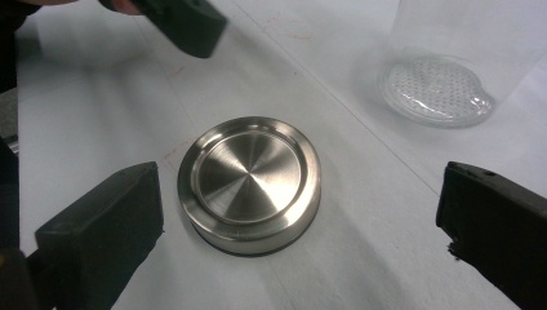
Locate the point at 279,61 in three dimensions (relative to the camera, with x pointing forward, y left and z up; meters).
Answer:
(0.218, -0.005, 0.073)

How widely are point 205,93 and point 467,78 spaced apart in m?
0.184

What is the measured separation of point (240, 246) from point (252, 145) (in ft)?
0.171

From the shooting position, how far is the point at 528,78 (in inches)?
7.47

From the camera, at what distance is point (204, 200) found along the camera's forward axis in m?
0.133

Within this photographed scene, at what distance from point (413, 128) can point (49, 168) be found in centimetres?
22.6

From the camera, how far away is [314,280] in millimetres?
126

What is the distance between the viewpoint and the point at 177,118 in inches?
7.49

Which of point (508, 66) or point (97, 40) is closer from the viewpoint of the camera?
point (508, 66)

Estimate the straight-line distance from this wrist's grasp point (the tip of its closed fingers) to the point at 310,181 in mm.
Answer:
24

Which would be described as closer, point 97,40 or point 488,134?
point 488,134

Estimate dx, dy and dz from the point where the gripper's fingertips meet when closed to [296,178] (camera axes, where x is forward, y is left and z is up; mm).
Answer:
(24, -2, -5)

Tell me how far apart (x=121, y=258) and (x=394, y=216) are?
122mm

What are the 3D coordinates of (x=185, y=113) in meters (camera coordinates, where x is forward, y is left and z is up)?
(0.192, 0.060, 0.029)

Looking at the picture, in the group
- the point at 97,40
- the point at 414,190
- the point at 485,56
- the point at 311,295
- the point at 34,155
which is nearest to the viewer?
the point at 311,295

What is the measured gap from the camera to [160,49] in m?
0.237

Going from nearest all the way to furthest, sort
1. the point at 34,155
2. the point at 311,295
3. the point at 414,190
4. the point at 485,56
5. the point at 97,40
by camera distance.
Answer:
the point at 311,295 → the point at 414,190 → the point at 34,155 → the point at 485,56 → the point at 97,40

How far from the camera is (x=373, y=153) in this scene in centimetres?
16.3

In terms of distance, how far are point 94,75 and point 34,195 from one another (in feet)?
0.347

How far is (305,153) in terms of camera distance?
0.469 feet

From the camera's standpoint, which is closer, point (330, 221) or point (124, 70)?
point (330, 221)

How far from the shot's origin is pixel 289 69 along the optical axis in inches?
8.35

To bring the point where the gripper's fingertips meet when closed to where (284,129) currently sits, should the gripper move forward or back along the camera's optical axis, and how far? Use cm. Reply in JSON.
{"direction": "forward", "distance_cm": 4.0}

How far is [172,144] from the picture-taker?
17.7 centimetres

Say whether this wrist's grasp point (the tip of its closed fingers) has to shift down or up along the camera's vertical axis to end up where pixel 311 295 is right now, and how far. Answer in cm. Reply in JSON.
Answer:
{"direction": "down", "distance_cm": 5.5}

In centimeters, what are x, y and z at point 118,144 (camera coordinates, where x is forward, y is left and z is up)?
(18.0, 10.0, 0.7)

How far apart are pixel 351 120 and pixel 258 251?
100 millimetres
